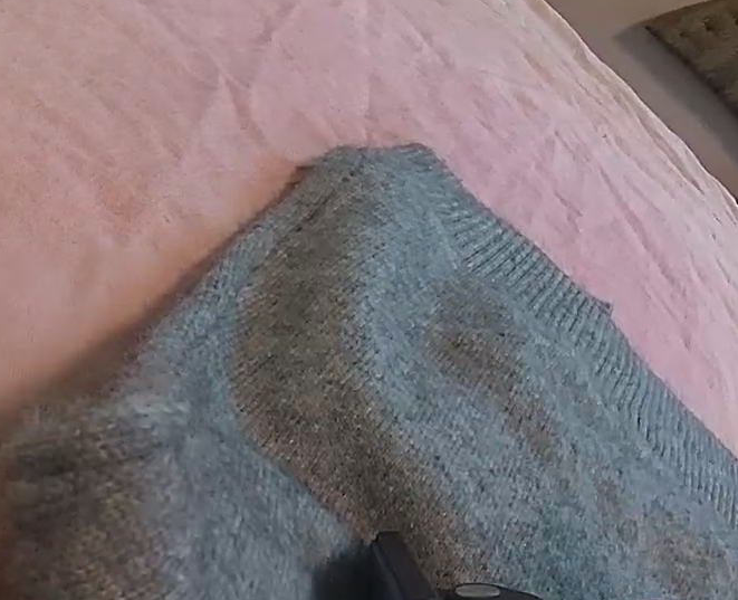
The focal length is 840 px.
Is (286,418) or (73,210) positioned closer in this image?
(286,418)

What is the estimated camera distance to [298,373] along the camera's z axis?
0.18m

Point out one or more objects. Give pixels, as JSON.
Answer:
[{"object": "grey knitted sweater", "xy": [473, 415]}]

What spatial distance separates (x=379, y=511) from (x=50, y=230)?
97 mm

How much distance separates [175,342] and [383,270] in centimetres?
6.5

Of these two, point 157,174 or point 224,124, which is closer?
point 157,174

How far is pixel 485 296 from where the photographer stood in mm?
247

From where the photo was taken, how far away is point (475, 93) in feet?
1.42

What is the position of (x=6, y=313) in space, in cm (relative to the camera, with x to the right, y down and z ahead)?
(-7.4, 0.2, 16.0)

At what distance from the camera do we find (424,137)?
35.4 centimetres

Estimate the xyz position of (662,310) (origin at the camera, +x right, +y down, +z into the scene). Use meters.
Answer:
(0.152, 0.004, 0.415)

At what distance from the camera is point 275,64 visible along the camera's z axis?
30.7 centimetres

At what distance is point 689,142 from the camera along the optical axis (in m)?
1.48

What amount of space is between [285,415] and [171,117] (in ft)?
0.37

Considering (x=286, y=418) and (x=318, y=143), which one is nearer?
(x=286, y=418)

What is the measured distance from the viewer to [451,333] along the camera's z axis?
0.22 m

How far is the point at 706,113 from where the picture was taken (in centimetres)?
144.4

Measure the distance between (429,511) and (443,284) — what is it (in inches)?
3.33
